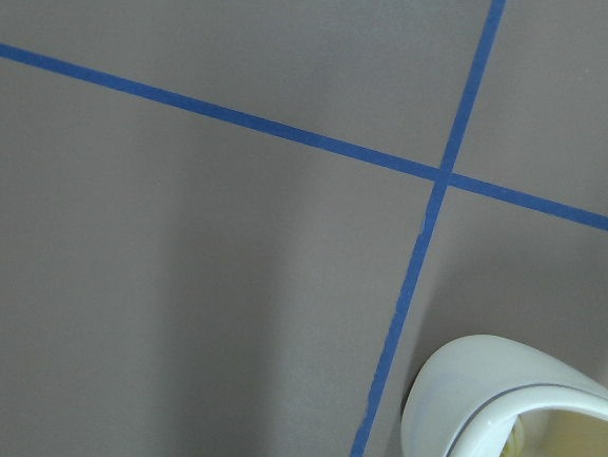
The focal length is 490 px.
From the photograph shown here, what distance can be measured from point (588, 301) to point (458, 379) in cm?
14.7

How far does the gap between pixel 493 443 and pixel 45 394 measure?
340 millimetres

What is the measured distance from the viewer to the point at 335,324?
0.38m

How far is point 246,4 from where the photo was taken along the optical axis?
0.37 m

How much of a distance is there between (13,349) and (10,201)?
0.394ft

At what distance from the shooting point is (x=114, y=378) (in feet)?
1.29

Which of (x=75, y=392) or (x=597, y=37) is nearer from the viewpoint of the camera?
(x=597, y=37)

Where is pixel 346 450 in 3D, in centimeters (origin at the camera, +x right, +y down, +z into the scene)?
(3.3, 17.6, 38.7)

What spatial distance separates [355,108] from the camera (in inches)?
14.53

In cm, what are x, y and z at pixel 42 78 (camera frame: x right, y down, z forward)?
(-20.4, -11.7, 37.9)

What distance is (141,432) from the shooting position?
39.4cm

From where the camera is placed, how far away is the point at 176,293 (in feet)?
1.26

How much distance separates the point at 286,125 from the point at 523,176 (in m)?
0.18

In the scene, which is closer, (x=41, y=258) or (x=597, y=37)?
(x=597, y=37)

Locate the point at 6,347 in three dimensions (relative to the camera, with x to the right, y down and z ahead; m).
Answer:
(-0.240, 0.096, 0.394)

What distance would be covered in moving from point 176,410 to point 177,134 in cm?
21.8

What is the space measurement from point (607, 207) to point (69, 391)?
1.457ft

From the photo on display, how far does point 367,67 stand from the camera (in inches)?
14.43

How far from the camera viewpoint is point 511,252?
370 millimetres

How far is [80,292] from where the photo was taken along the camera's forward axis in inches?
15.31
